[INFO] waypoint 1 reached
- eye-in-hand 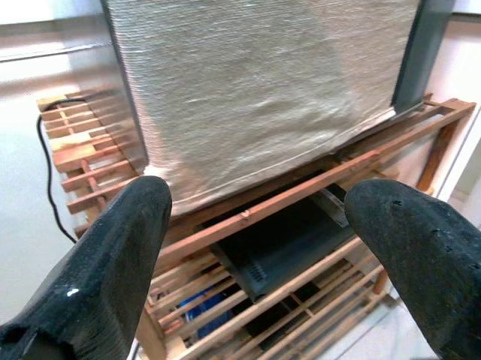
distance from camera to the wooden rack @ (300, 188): 334 mm
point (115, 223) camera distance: 70 mm
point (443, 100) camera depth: 541 mm
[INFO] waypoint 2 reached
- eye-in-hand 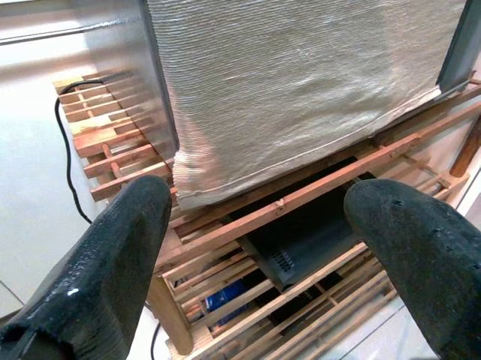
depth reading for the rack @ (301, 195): 290 mm
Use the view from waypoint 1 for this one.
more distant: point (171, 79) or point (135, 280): point (171, 79)
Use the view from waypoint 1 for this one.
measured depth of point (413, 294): 75 mm
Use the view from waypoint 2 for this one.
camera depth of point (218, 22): 179 mm
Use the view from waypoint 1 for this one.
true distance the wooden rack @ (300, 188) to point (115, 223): 281 mm
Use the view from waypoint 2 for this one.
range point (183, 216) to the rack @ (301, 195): 112 mm
